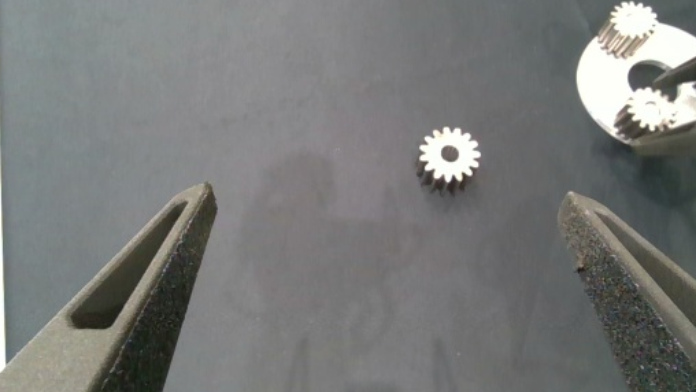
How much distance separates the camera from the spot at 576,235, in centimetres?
11.8 cm, roughly.
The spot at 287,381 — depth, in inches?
The spot at 287,381 sits about 13.5 in away.
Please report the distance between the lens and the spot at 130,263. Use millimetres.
I'd estimate 91 mm.
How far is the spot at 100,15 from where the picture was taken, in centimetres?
Somewhere near 47.5 cm.
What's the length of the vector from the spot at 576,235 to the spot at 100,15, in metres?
0.520 m or so.
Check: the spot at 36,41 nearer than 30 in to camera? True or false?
True
